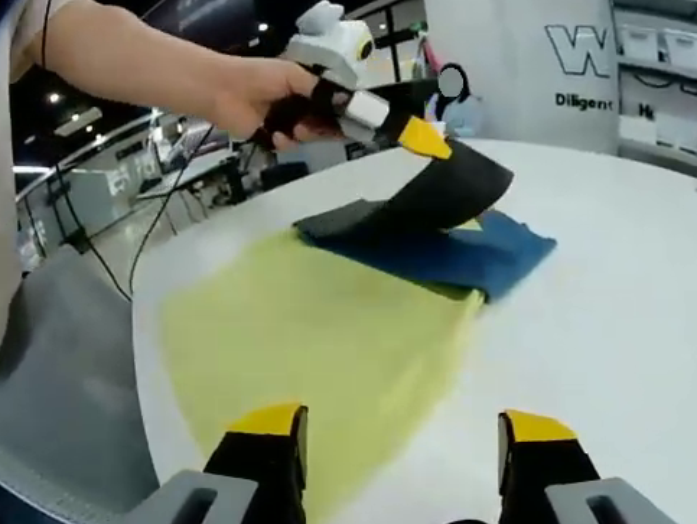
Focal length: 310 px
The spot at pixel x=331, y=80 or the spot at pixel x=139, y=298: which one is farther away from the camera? spot at pixel x=139, y=298
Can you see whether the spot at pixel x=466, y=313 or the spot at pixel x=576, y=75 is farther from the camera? spot at pixel x=576, y=75
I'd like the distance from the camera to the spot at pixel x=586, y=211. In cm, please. 36.0
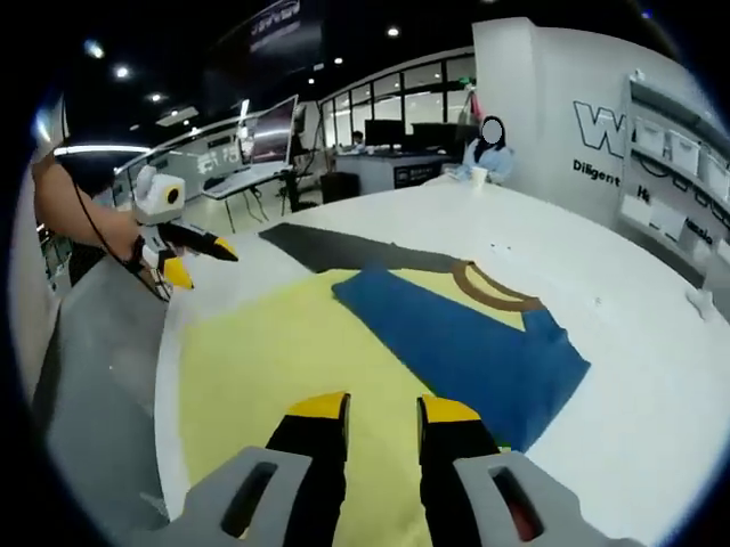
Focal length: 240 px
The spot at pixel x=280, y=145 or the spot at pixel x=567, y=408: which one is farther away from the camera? spot at pixel x=280, y=145
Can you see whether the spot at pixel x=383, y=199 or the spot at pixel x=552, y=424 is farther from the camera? spot at pixel x=383, y=199
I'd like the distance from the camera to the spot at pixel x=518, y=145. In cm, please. 186.4
